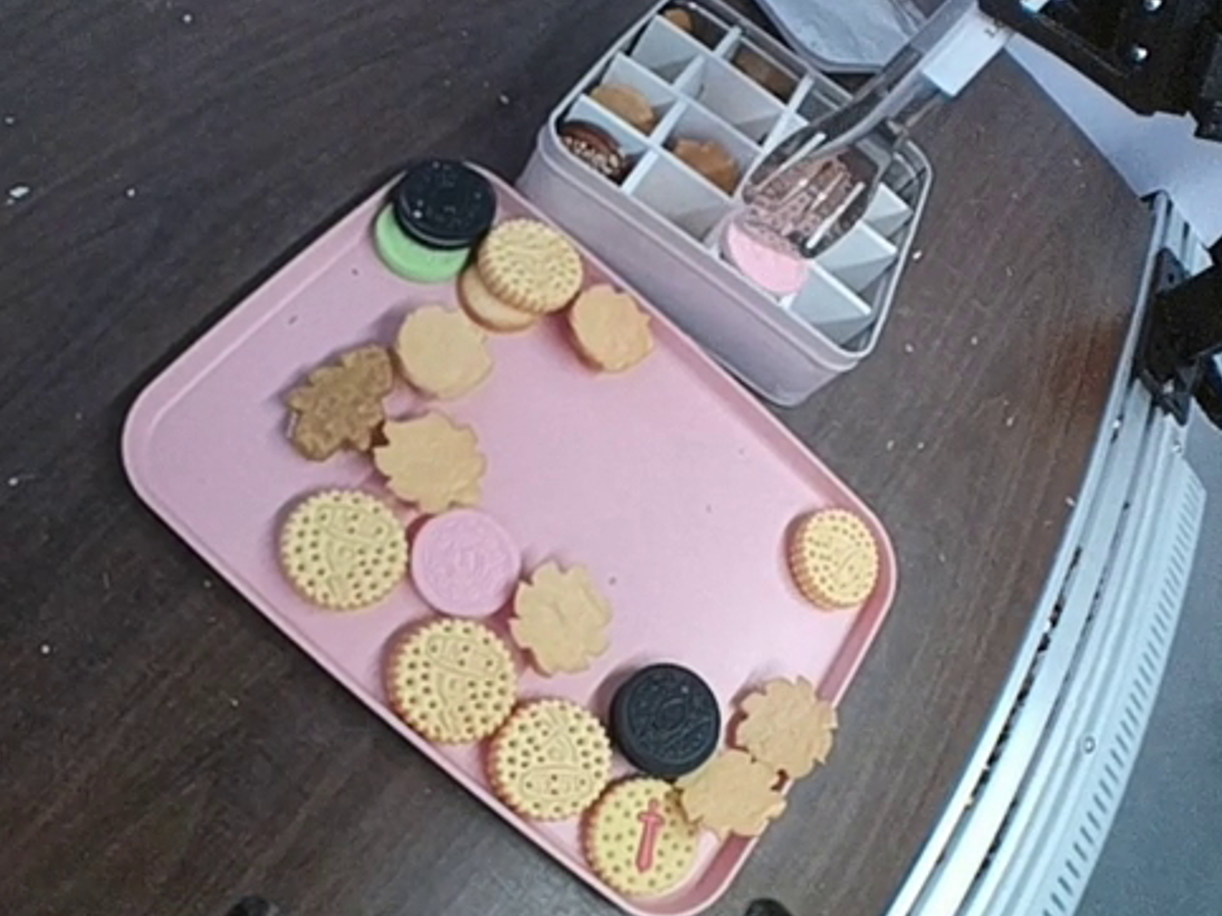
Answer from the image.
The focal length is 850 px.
> Compute the depth of the grey divided box at pixel (717, 79) in camera coordinates. Answer in millimetres.
414
> Could a parallel gripper set to 20 millimeters close around the pale pink round cookie at pixel (464, 555)?
No.
> Please report the distance between the lens and the pale pink round cookie at pixel (464, 555). Answer in millimetres.
332
> Along the viewing direction, how far away is the pink tray at pixel (648, 476)? Answer in millimetres.
371
